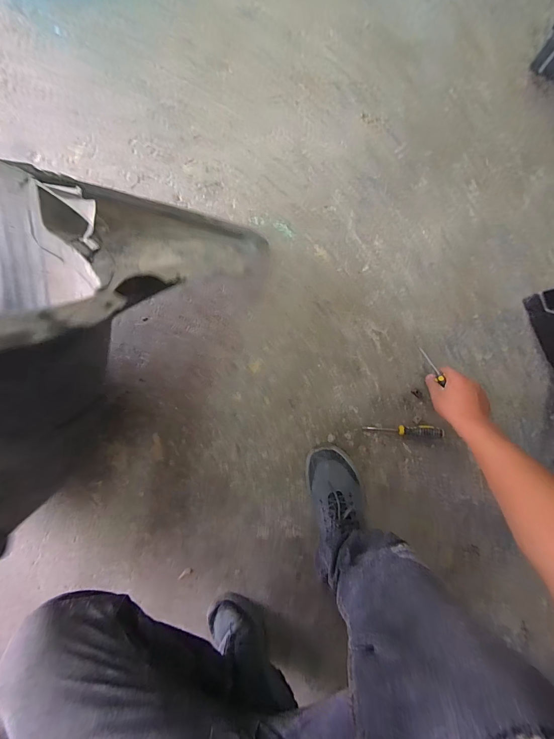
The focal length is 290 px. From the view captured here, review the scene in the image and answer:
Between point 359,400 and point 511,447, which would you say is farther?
point 359,400

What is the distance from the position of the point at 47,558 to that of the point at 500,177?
4.260 feet

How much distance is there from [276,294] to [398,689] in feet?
1.91

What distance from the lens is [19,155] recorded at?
67.6 cm

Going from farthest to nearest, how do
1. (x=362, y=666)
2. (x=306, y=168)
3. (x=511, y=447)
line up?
(x=306, y=168)
(x=511, y=447)
(x=362, y=666)

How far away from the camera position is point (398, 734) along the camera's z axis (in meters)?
0.20

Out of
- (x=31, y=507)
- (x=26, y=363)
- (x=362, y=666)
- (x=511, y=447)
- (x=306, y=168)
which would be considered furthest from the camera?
(x=306, y=168)

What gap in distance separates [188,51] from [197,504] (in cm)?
97.7

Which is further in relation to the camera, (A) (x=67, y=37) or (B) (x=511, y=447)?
(A) (x=67, y=37)

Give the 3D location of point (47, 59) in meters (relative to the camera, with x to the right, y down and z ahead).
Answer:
(-0.505, -0.681, 0.643)

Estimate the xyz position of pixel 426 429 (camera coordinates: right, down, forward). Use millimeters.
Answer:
(312, 126, 613)

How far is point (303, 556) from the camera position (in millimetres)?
637

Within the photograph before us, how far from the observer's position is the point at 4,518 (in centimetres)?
44.5

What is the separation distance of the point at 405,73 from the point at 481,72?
14.3cm

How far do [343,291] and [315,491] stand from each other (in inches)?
16.48

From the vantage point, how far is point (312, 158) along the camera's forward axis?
2.001 feet

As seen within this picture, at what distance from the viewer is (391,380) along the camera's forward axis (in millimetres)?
634

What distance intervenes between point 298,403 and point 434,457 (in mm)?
314

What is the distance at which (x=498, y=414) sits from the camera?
2.071 feet

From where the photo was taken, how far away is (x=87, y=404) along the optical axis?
1.433 feet

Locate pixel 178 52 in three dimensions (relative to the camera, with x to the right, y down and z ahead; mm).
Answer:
(-208, -670, 618)

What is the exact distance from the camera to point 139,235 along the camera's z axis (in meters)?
0.52

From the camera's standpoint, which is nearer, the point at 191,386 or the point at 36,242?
the point at 36,242
